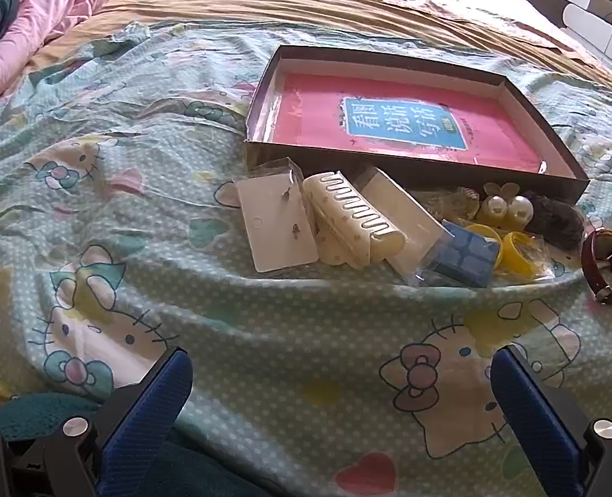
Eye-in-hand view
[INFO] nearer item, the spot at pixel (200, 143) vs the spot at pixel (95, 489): the spot at pixel (95, 489)
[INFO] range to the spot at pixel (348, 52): 15.7 inches
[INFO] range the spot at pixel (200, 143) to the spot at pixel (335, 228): 6.8 inches
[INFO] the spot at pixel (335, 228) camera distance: 8.5 inches
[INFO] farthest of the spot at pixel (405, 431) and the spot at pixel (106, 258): the spot at pixel (106, 258)
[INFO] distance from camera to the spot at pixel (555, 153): 12.1 inches
